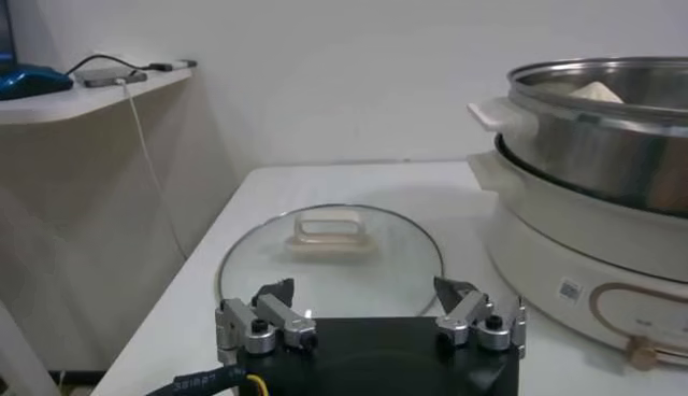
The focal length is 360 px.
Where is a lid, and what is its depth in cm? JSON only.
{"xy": [359, 257], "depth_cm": 46.1}
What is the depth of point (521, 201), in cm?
33.9
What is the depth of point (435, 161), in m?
0.74
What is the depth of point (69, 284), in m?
0.98
